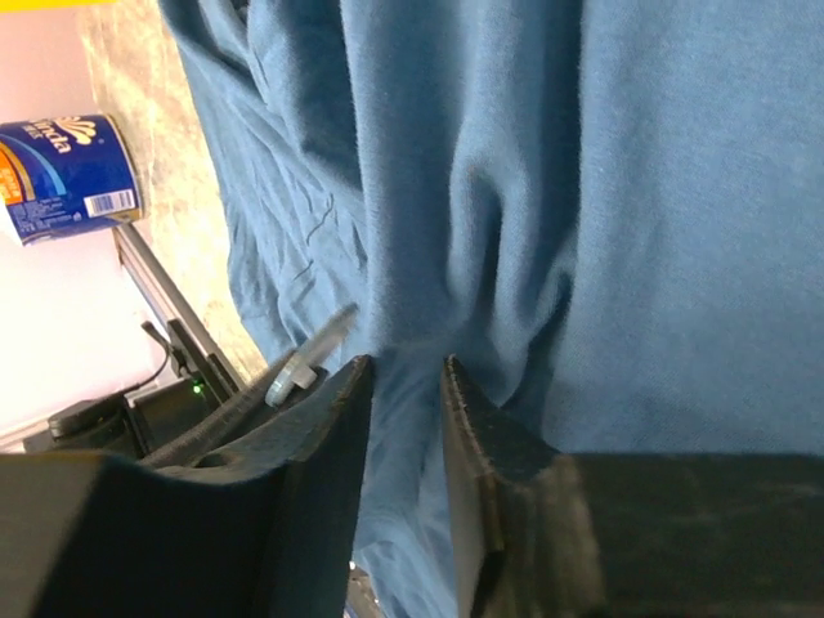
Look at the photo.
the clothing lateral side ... right
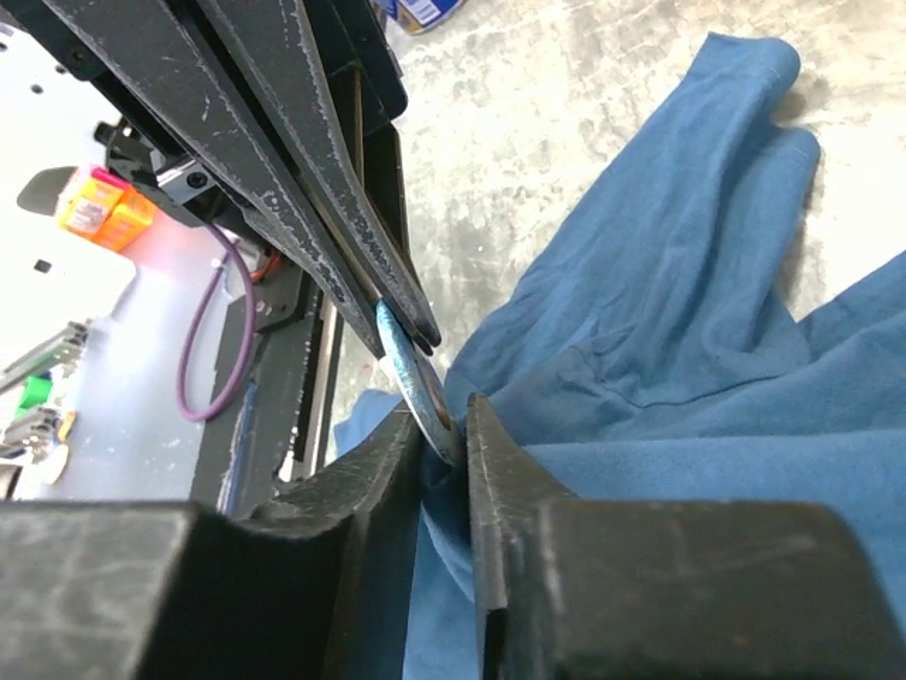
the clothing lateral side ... right
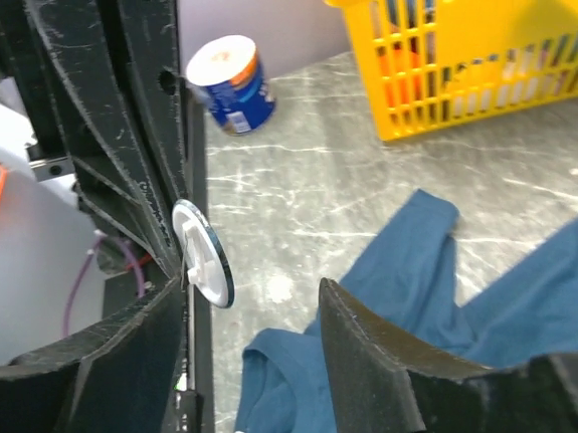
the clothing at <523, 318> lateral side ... right
